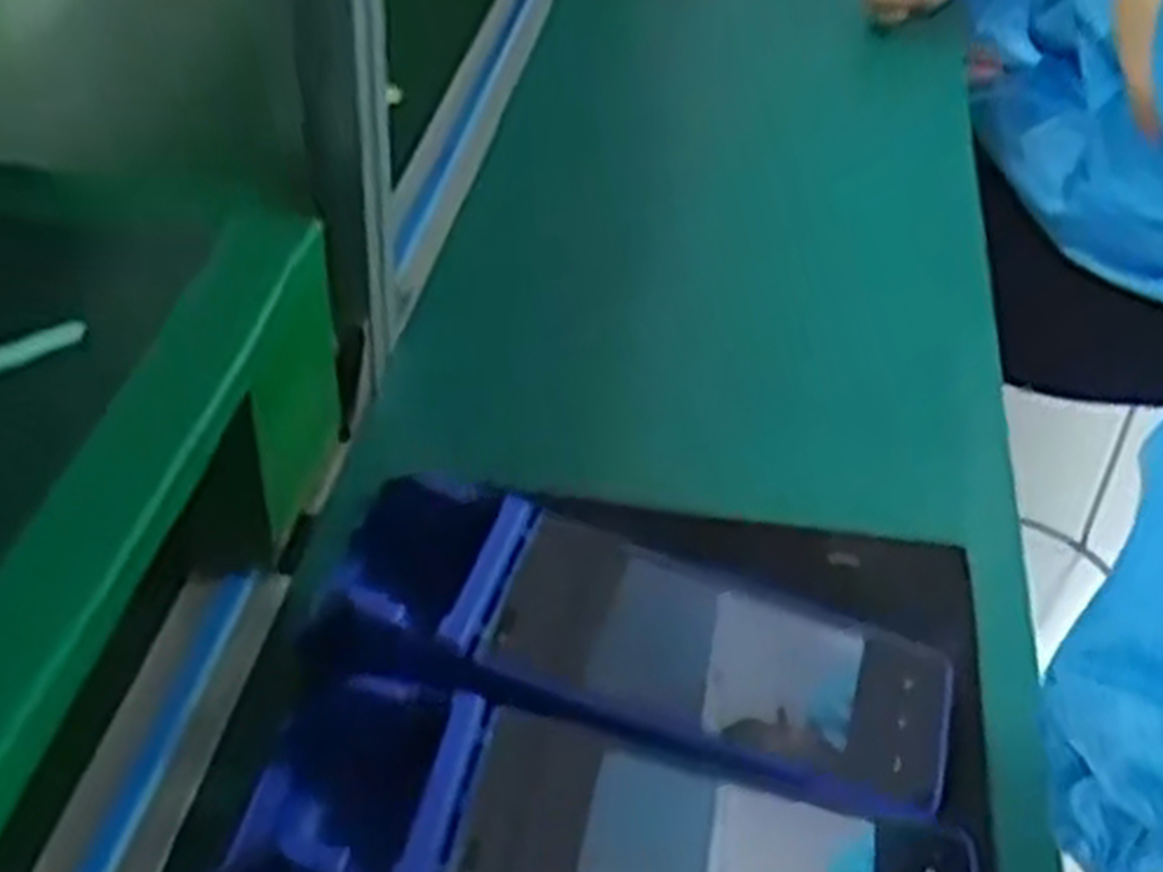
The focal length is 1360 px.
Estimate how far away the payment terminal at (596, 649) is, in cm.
47.4
